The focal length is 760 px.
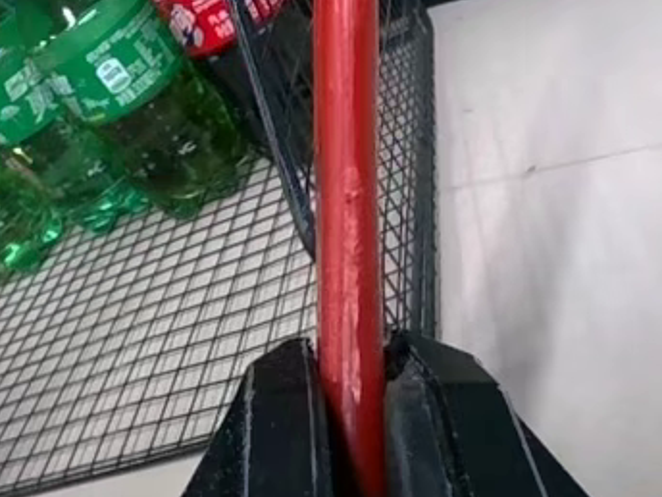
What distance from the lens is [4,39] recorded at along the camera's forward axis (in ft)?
1.120

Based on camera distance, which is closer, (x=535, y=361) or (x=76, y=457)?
(x=535, y=361)

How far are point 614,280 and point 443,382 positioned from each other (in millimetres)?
150

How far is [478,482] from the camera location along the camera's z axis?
2.60 inches

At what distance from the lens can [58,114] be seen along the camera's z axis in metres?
0.358

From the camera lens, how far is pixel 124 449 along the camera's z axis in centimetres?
25.2

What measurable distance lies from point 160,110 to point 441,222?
137 millimetres

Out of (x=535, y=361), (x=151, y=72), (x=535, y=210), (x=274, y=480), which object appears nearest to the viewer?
(x=274, y=480)

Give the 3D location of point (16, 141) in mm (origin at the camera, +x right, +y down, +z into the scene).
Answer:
(-153, -52, 360)

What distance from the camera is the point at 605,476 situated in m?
0.169

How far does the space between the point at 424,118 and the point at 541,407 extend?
159 mm

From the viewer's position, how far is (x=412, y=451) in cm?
7.2

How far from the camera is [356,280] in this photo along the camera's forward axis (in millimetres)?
83

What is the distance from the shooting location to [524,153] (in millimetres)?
280

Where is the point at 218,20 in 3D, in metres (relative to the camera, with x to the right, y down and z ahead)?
(-0.045, -0.091, 0.305)

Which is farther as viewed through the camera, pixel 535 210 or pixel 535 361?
pixel 535 210

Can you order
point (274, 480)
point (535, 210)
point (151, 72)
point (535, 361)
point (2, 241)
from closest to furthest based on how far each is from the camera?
point (274, 480)
point (535, 361)
point (535, 210)
point (151, 72)
point (2, 241)

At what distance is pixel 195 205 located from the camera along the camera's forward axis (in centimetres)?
35.9

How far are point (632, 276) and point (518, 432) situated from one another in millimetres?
154

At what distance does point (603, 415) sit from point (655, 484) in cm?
2.2

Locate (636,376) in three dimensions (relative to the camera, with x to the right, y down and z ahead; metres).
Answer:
(0.073, 0.031, 0.187)

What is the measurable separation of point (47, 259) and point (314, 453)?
1.247 feet
